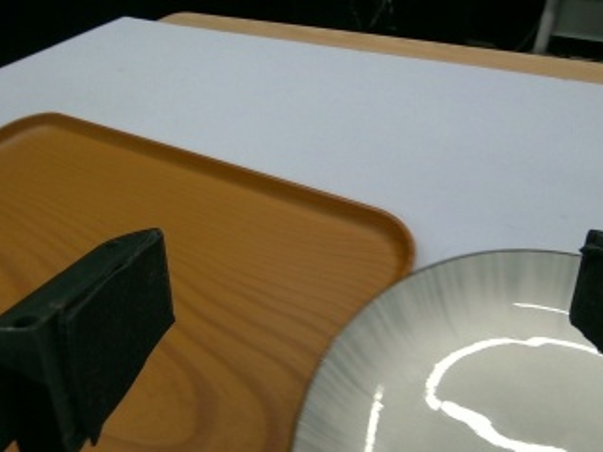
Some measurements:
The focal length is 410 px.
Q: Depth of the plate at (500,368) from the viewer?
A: About 16.8 centimetres
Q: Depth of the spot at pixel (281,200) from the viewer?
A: About 26.7 centimetres
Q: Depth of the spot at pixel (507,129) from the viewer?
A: About 30.0 centimetres
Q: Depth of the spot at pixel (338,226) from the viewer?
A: About 24.4 centimetres
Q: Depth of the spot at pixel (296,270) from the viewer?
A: About 22.5 centimetres
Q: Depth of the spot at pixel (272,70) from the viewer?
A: About 42.6 centimetres
